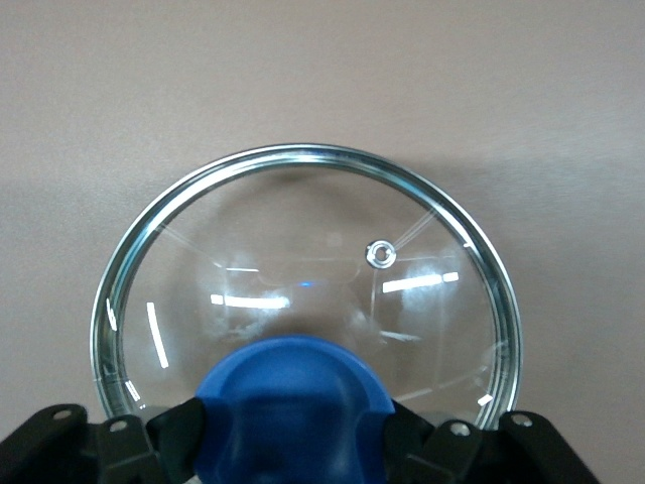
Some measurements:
point [270, 287] z distance from camera (centimetres) = 21
real distance point [82, 37] to point [145, 180] (centimetres) = 7
real distance point [342, 199] to point [199, 339] (centimetres) = 11
point [82, 37] distance from viewpoint (centimetres) = 19
